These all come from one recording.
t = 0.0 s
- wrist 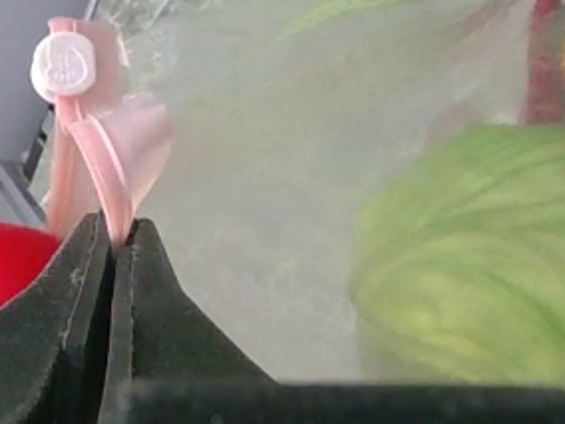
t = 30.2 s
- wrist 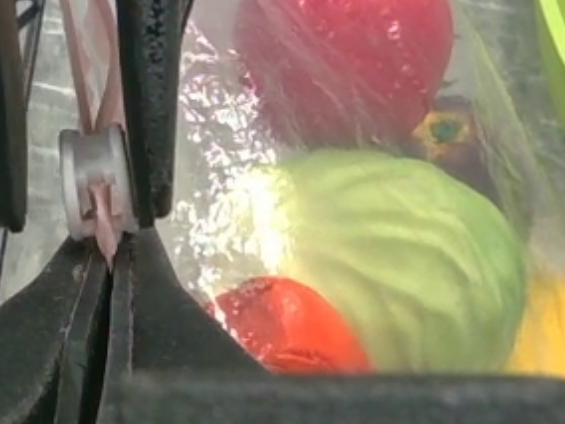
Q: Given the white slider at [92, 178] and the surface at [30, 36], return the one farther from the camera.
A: surface at [30, 36]
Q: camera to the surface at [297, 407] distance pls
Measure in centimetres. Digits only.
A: 3.4
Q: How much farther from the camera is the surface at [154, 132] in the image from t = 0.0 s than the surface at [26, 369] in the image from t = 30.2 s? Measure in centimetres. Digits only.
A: 7.1
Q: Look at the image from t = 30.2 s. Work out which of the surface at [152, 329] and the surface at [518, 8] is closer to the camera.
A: surface at [152, 329]
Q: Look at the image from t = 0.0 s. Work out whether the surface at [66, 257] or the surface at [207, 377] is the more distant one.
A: surface at [66, 257]
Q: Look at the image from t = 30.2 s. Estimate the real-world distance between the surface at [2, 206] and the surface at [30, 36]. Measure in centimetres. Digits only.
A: 47.4
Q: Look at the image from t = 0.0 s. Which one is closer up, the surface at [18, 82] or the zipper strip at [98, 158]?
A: zipper strip at [98, 158]
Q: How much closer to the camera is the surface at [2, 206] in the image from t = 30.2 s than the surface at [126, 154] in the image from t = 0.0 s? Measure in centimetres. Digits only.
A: 3.5
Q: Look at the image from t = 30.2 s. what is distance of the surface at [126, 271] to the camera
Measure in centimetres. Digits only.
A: 11.4
